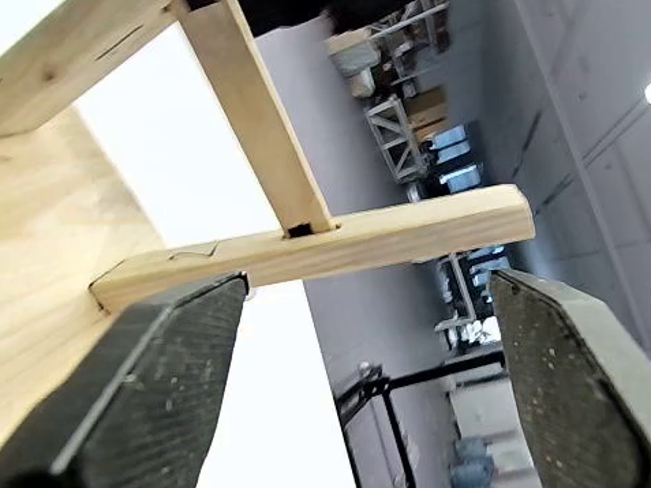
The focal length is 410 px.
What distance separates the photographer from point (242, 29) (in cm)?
17.4

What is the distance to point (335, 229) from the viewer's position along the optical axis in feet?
0.646

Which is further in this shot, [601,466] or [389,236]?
[389,236]

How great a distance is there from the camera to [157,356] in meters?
0.065

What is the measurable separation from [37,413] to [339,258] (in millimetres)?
142

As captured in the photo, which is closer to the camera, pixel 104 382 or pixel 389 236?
pixel 104 382

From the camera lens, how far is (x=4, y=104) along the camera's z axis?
0.195 m

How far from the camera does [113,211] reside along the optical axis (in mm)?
265

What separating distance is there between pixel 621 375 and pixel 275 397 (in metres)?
0.347

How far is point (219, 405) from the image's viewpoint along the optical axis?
0.294 ft

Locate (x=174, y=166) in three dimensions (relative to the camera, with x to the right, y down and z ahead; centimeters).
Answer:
(-12.4, -6.3, 35.5)

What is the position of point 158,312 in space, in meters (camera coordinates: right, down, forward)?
(-0.027, 0.011, 0.070)

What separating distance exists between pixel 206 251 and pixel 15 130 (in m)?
0.109

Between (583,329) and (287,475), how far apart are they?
34.4 cm

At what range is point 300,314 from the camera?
0.475 m

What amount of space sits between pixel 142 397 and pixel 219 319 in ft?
0.095

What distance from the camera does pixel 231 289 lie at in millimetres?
97

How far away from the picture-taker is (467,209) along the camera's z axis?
174 millimetres

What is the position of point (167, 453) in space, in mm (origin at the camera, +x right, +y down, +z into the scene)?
(-26, 34, 68)

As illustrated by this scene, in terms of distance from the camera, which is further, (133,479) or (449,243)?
(449,243)

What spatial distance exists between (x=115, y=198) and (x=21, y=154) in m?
0.055
